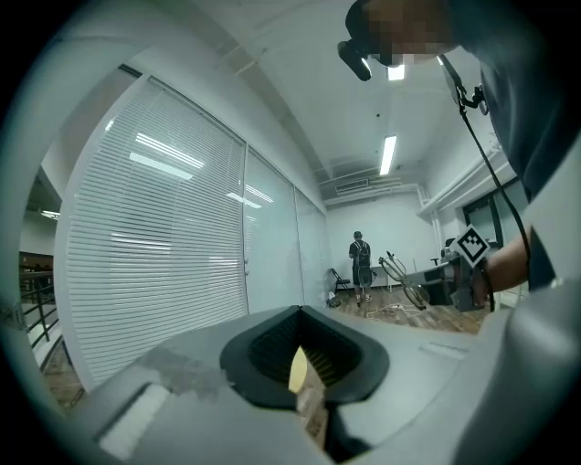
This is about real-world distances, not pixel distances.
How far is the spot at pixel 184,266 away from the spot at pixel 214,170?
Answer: 0.80 m.
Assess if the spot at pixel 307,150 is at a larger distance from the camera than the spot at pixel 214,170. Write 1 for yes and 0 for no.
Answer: 1
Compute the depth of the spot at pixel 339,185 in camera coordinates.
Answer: 3.98 m.
